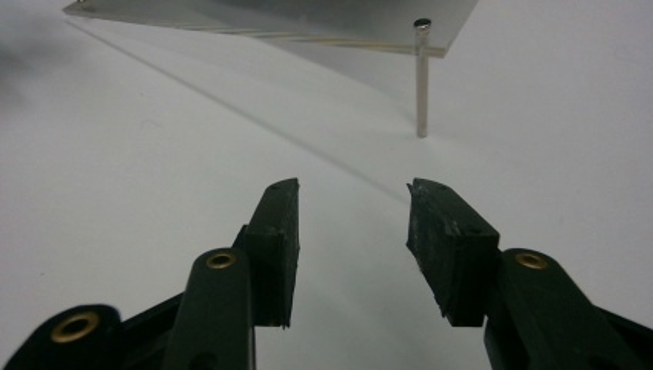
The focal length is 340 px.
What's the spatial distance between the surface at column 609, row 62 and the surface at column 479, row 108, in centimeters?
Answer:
About 10.8 cm.
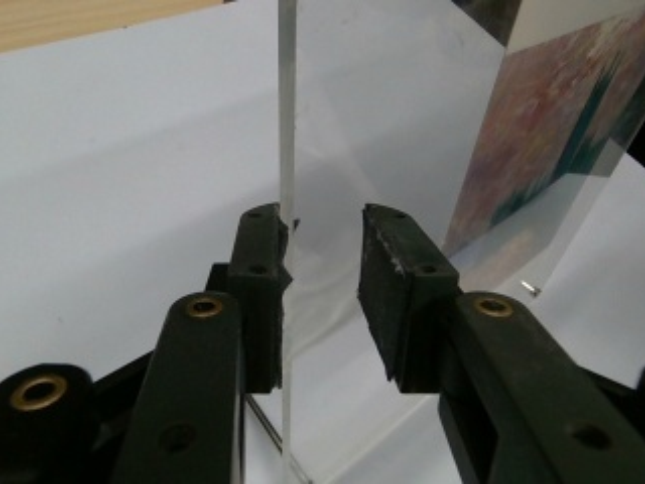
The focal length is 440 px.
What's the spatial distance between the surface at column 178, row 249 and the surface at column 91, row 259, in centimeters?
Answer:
About 5.4 cm.
